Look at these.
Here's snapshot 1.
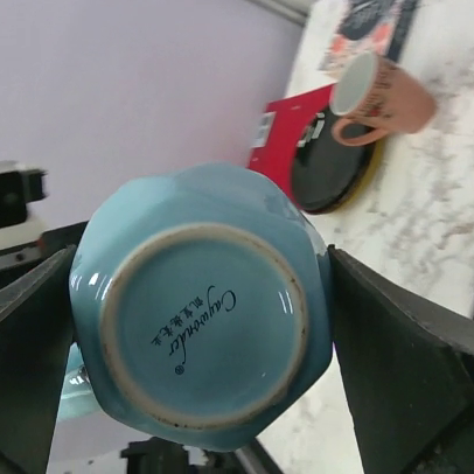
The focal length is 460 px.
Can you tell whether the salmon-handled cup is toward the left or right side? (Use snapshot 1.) right
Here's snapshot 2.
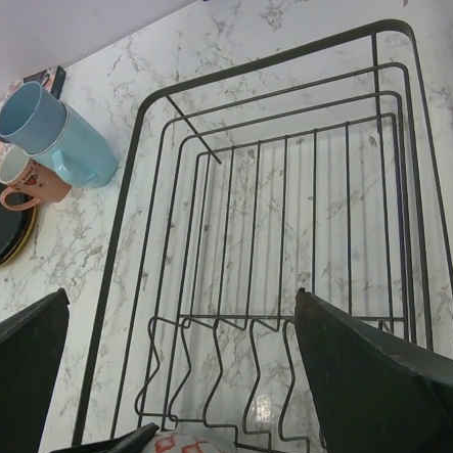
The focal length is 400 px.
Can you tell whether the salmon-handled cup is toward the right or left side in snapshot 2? left
